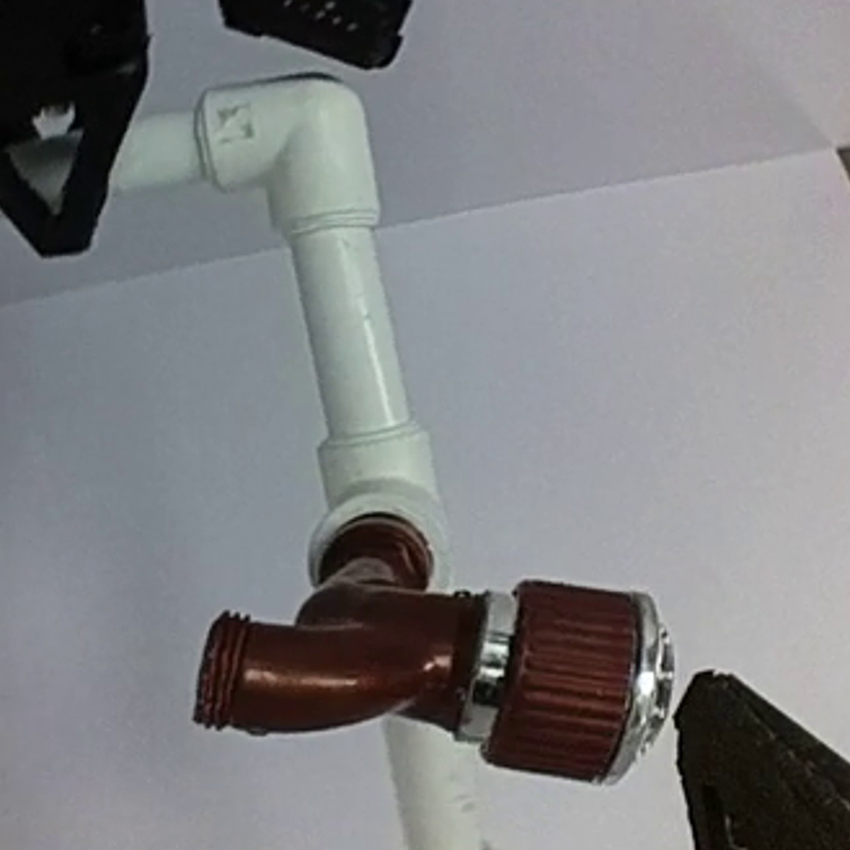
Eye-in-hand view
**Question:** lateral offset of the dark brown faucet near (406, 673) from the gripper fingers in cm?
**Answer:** right 1.6

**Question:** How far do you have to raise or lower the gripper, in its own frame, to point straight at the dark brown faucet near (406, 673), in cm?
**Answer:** down 3.8

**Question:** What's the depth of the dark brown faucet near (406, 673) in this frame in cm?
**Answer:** 14.8

